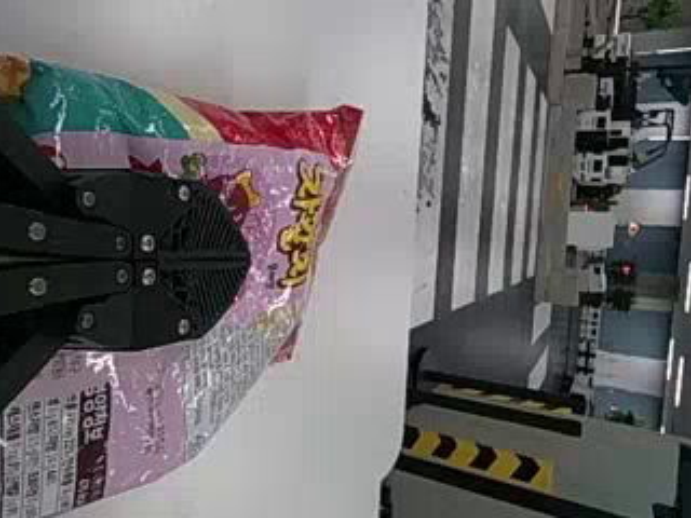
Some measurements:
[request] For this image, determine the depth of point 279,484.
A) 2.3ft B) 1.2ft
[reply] B
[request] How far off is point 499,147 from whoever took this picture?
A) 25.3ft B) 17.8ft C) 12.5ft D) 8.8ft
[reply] C
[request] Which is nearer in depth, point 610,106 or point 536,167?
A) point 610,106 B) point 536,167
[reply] B
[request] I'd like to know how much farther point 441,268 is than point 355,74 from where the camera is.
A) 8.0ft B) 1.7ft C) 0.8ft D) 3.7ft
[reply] A
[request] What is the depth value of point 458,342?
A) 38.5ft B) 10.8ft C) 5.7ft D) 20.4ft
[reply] B
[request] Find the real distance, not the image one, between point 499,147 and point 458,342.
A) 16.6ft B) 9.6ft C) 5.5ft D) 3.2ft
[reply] C
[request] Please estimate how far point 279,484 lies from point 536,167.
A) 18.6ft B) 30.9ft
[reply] A
